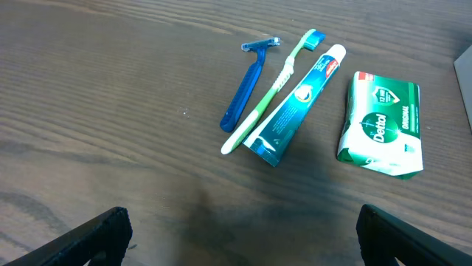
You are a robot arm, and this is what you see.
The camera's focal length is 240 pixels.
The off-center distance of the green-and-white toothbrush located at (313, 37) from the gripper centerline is 8.5 cm to the right.
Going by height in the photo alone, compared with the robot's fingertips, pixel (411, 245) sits lower.
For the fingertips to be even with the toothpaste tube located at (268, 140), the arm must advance 10.5 cm.
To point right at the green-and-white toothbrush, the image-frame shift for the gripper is up.
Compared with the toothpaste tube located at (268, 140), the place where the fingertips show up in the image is lower.
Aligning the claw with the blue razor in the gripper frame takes 2.4 cm to the right and 4.1 cm up.
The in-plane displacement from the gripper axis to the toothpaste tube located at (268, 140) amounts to 2.6 cm to the right and 2.1 cm down.
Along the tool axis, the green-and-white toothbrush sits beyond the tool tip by 21.7 cm.
